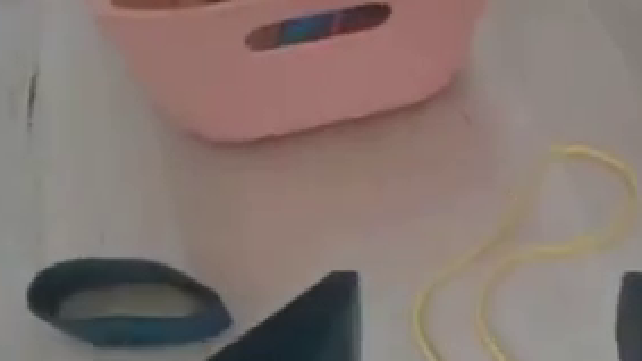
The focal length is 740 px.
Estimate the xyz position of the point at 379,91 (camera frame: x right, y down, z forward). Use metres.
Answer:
(0.022, -0.032, 0.269)

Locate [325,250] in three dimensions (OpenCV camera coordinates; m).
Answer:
(0.002, 0.025, 0.258)

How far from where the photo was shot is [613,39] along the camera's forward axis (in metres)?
0.30

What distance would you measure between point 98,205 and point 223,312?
0.07 m

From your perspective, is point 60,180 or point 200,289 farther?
point 60,180

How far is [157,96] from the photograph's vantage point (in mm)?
260

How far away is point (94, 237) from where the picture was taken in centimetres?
27.1

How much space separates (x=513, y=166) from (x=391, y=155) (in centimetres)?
4.6

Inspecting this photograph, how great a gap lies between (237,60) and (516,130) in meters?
0.11

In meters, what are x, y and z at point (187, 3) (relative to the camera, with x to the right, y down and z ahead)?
(-0.057, -0.078, 0.337)

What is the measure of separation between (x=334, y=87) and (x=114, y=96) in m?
0.10

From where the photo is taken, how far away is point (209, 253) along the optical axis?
0.861ft

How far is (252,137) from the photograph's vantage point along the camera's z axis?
0.28m

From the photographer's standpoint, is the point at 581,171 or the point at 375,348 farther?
the point at 581,171

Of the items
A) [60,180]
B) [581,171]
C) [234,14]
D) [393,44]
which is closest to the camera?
[234,14]

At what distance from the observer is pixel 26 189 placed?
0.29 m

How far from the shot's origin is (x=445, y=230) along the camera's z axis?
0.846 ft

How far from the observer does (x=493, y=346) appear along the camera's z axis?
22.9cm

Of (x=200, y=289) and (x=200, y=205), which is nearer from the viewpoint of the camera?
(x=200, y=289)

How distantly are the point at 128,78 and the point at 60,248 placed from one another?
82 mm

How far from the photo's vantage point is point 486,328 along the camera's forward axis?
0.767 ft

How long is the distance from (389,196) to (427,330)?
5.5 centimetres

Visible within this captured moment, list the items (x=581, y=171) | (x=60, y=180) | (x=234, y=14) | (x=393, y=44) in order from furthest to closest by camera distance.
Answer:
(x=60, y=180) → (x=581, y=171) → (x=393, y=44) → (x=234, y=14)
